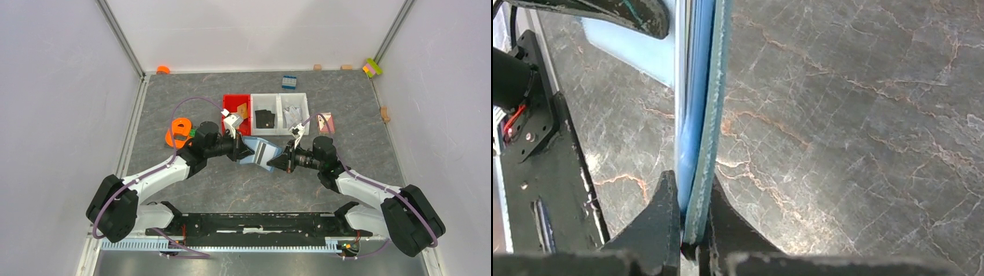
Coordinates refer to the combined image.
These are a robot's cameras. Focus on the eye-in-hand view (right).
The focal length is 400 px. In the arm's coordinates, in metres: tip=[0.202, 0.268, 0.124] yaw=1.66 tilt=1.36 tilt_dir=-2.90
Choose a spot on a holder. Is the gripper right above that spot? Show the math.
Holder: pixel (703, 48)
Spot straight below the gripper: (809, 229)
Error right in the image: about 0.043 m, after correcting for the viewing angle (in raw pixels, the point is left of the landing spot)
Error up in the image: about 0.008 m
Image right, in the arm's axes = (cos(yaw), sin(yaw)) = (cos(1.66), sin(1.66)) = (-0.089, 0.996)
Image up, in the arm's axes = (-sin(yaw), cos(yaw)) = (-0.996, -0.089)
Move = error right * image right + error up * image up = 0.043 * (-0.089, 0.996) + 0.008 * (-0.996, -0.089) = (-0.012, 0.042) m
New position = tip + move = (0.202, 0.268) + (-0.012, 0.042) = (0.190, 0.310) m
Length of the move = sqrt((-0.012)^2 + 0.042^2) = 0.044 m
Lined up (within 0.02 m)? 0.044 >= 0.02, so no
